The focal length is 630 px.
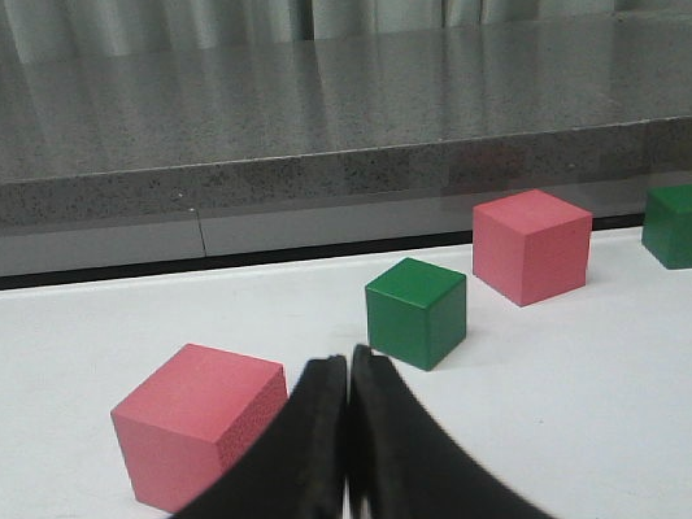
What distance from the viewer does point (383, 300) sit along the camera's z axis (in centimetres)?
40.7

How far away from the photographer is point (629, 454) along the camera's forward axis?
33.6 centimetres

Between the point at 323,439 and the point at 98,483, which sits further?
the point at 98,483

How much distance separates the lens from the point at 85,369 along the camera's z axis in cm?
44.0

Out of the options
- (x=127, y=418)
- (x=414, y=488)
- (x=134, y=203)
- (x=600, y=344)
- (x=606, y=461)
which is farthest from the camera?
(x=134, y=203)

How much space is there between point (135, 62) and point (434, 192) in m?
0.659

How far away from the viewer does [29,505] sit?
13.26 inches

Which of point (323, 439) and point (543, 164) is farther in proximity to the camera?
point (543, 164)

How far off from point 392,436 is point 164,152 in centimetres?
49.7

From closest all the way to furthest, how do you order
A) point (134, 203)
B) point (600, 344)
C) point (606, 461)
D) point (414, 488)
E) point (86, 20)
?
point (414, 488), point (606, 461), point (600, 344), point (134, 203), point (86, 20)

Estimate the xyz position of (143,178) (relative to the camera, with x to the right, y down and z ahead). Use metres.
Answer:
(-0.161, -0.065, 0.508)

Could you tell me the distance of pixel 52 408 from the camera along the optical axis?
40.5 centimetres

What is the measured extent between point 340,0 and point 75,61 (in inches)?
17.50

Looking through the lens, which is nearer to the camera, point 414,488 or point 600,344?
point 414,488

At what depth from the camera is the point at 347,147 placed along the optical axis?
1.688 feet

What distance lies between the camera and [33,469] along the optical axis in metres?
0.359

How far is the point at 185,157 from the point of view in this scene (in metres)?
0.523

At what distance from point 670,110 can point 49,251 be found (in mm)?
528

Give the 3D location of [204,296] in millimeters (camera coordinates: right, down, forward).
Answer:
(-114, 30, 514)

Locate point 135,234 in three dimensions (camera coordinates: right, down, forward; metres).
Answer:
(-0.176, -0.021, 0.534)

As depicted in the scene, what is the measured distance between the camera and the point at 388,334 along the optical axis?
417mm

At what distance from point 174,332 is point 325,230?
15.5 cm

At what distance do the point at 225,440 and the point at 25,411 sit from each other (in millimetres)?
186
